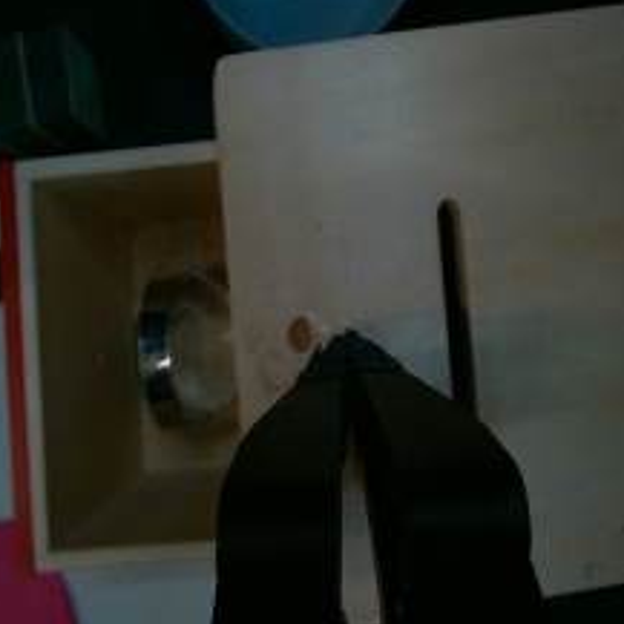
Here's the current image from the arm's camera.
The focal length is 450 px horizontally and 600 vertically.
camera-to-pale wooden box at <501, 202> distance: 6 inches
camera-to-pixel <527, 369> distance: 6 inches
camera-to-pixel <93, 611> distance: 10 inches
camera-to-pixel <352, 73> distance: 6 inches
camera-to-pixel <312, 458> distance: 3 inches
